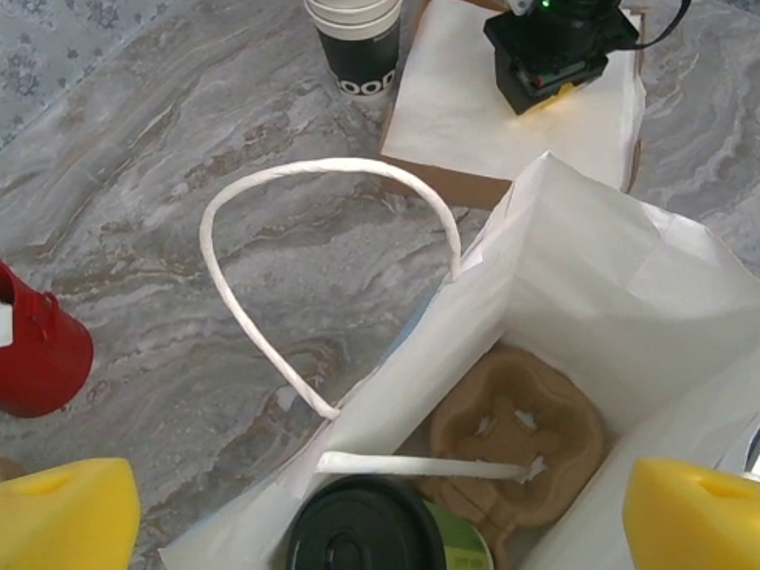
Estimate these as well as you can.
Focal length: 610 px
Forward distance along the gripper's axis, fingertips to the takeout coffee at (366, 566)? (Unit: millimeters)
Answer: 127 mm
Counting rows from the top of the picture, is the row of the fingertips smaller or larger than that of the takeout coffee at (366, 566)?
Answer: Smaller
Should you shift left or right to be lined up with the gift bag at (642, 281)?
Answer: Right
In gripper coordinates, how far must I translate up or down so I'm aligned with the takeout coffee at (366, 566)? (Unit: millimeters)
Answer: Down: 180 mm
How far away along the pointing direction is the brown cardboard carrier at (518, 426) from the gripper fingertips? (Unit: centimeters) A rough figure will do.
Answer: 29 cm
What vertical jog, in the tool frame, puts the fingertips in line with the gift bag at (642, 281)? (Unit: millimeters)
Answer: Down: 50 mm
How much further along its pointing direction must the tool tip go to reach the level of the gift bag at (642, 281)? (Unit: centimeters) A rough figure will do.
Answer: 17 cm
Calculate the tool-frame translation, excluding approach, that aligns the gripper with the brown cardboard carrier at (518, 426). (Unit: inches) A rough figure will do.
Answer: Right: 4 in and down: 9 in
